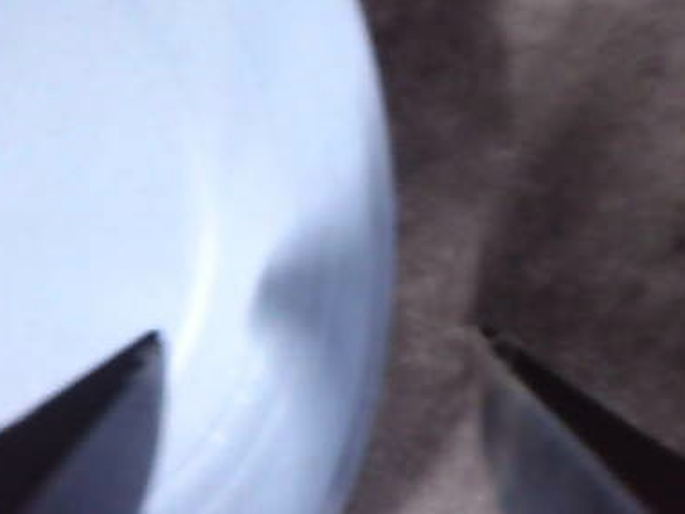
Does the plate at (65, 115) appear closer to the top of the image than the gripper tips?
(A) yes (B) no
A
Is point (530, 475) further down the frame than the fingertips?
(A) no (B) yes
B
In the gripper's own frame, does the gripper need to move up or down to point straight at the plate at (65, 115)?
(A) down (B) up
B
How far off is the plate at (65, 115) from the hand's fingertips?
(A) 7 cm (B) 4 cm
A
